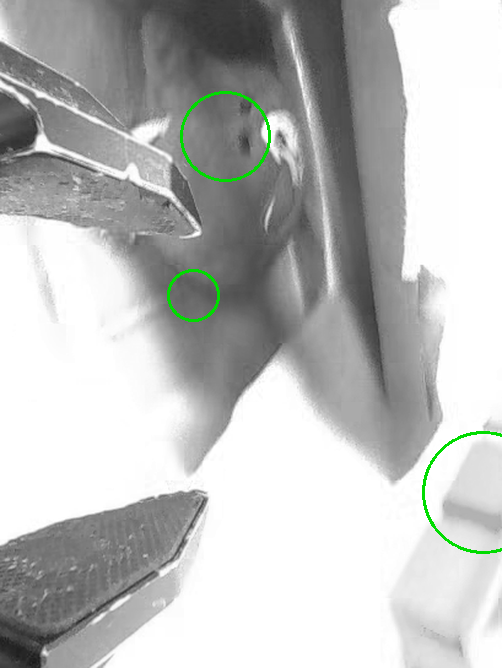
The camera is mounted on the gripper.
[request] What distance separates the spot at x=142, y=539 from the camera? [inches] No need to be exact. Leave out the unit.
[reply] 3
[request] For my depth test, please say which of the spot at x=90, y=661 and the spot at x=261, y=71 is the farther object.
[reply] spot at x=261, y=71
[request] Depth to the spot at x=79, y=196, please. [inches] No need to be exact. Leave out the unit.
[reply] 3
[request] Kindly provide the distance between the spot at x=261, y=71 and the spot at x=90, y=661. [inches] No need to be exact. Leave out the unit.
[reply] 9
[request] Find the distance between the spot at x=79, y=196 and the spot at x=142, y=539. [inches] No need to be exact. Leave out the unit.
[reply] 2
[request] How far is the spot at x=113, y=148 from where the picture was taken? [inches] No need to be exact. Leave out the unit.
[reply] 3
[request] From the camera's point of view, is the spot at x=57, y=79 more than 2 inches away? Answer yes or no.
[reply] yes
